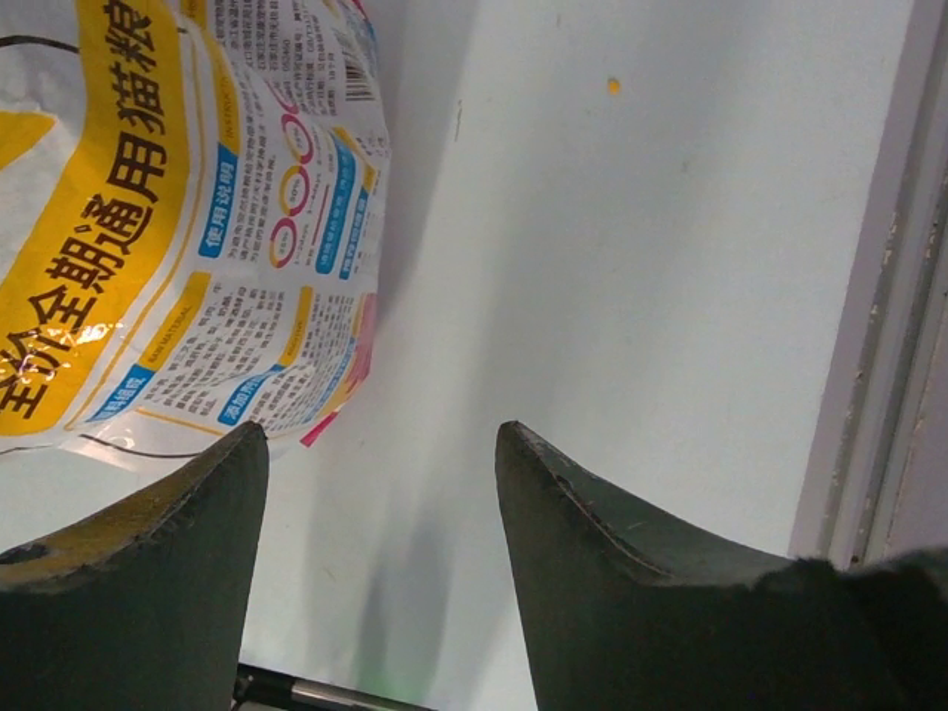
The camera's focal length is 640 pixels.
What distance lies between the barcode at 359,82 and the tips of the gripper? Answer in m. 0.20 metres.
